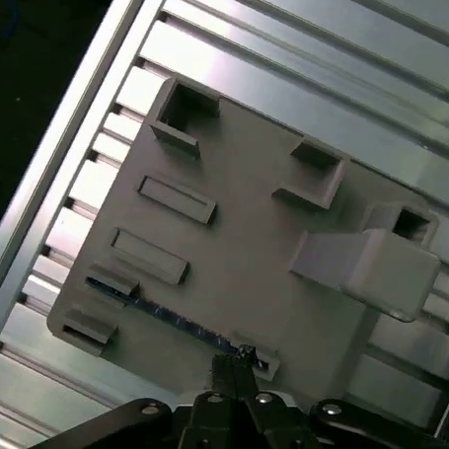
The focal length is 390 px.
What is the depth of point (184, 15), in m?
0.297
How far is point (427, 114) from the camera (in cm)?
29.4
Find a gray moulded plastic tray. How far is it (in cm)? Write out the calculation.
Location: (240, 232)
Endpoints: (106, 200), (371, 326)
Span in the image = sqrt((371 - 106)^2 + (326 - 200)^2) = 293 px
True span ≈ 21.4 cm
Depth = focal length * true span / span in the image = 390 * 21.4 / 293 = 28.5 cm
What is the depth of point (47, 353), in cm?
28.7
